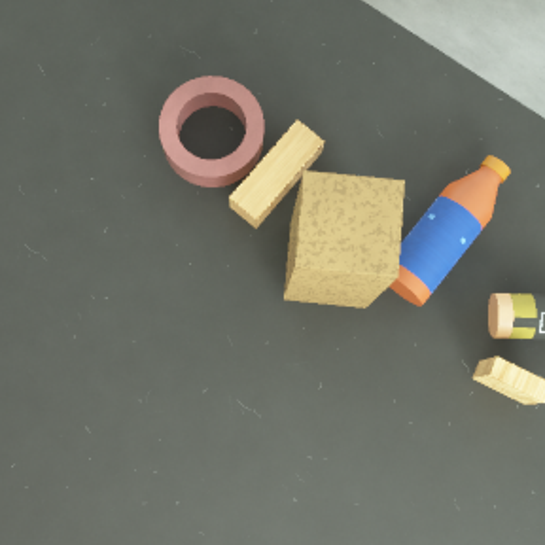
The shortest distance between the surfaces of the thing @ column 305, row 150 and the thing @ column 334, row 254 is 25 mm.
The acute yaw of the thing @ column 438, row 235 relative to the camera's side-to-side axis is 51 degrees.
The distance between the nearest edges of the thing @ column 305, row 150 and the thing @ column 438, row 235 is 131 mm.
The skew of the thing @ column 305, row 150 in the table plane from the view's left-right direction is 50 degrees.
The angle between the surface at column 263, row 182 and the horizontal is 0 degrees.
